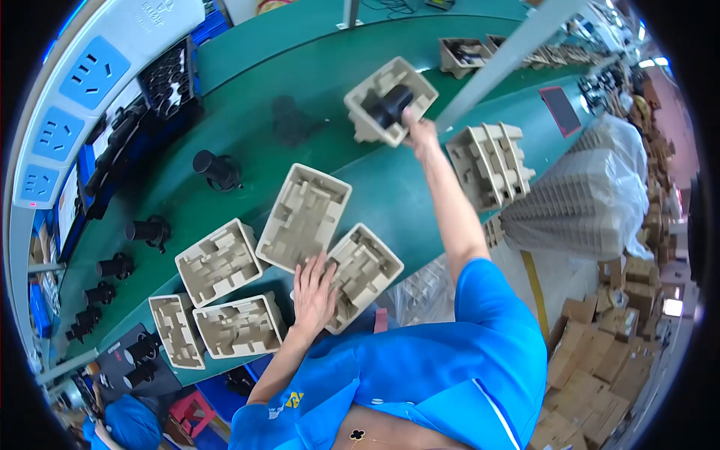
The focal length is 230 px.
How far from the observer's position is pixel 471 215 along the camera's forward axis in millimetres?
358

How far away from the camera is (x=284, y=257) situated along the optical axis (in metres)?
0.539

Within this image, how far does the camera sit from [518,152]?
0.556 metres

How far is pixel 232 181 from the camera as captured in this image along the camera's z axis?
535mm

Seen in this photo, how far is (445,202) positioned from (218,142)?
2.129 ft

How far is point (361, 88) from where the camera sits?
40.9 centimetres

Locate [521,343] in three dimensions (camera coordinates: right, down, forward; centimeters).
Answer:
(15.7, 10.8, 15.4)

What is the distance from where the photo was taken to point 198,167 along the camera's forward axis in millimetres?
414

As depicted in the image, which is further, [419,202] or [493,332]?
[419,202]

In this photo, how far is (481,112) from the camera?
678 millimetres

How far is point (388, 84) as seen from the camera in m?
0.454

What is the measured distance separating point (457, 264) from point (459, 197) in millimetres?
117

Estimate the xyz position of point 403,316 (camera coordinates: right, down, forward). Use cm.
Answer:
(22.3, 40.5, 99.8)

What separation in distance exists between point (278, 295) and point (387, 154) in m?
0.489

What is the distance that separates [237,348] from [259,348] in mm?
60

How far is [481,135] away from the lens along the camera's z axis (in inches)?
19.73

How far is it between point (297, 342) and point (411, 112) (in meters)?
0.521

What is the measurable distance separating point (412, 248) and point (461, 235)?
10.97 inches

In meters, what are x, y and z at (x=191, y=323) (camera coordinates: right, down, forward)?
(-0.426, 0.245, 0.450)
